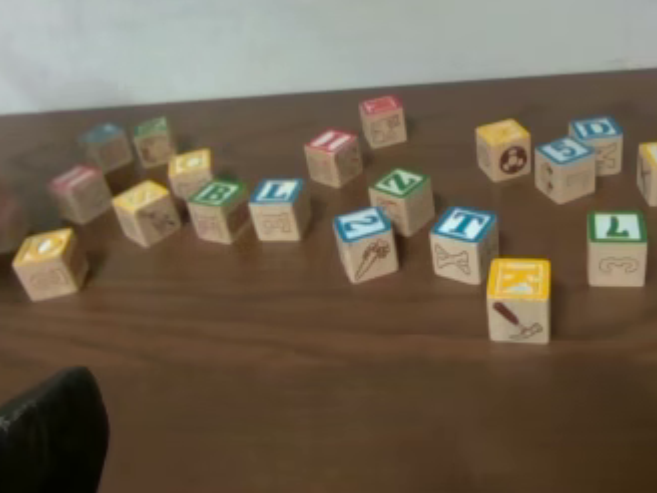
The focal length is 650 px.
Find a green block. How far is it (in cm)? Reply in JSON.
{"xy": [611, 225], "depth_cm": 35.0}
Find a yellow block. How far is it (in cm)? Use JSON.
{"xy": [517, 275], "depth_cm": 32.4}
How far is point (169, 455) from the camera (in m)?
0.294
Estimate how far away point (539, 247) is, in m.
0.389
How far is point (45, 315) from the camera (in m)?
0.391
